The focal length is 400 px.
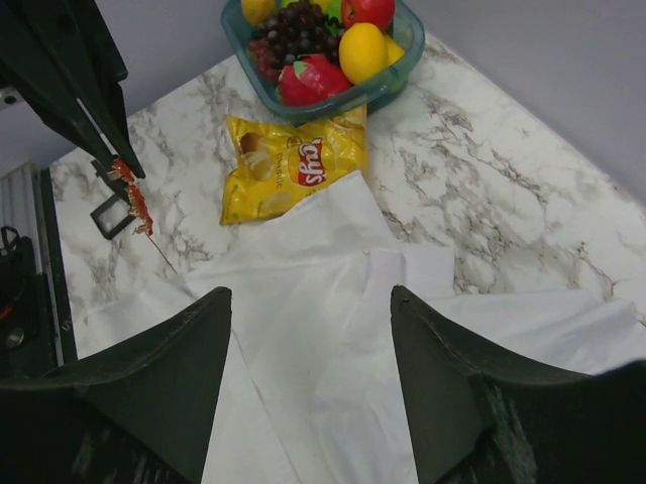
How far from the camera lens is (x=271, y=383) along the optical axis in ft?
1.48

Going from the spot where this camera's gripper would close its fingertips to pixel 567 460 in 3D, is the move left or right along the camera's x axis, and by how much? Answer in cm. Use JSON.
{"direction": "right", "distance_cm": 3.4}

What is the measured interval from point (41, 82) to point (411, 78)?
0.54 metres

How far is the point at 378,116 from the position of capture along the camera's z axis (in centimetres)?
60.1

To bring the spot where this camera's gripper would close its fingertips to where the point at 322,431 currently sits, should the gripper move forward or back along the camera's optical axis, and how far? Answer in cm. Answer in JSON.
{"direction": "forward", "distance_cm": 22.7}

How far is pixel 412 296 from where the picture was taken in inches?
5.03

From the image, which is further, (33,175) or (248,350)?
(33,175)

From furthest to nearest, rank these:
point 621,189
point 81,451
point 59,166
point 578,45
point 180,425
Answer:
point 59,166 > point 621,189 > point 578,45 > point 180,425 > point 81,451

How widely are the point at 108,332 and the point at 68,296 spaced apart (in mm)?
180

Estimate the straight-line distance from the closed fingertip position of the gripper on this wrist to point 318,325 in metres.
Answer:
0.33

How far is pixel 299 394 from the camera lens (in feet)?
1.44

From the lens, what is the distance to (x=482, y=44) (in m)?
0.56

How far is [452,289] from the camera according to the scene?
45.1cm

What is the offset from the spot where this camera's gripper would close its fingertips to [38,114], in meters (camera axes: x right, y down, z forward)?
(-0.169, -0.099, 0.090)

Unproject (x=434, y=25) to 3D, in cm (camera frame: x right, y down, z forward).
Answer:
(17.7, -35.6, 63.9)

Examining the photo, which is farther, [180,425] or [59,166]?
[59,166]

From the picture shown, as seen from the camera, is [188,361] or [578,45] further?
[578,45]

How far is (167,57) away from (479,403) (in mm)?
837

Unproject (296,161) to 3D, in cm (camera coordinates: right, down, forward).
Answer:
(-4.2, -11.6, 56.1)

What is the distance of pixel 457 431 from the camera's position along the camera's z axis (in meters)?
0.07

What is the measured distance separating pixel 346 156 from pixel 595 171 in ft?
1.00

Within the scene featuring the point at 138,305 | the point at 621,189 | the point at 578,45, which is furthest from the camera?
the point at 138,305

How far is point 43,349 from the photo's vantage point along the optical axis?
564mm

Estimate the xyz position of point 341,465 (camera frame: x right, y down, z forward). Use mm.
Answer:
(15, 204, 362)

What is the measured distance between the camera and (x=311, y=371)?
0.45 metres

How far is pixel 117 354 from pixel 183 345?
0.02 meters

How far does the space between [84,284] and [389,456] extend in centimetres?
50.7
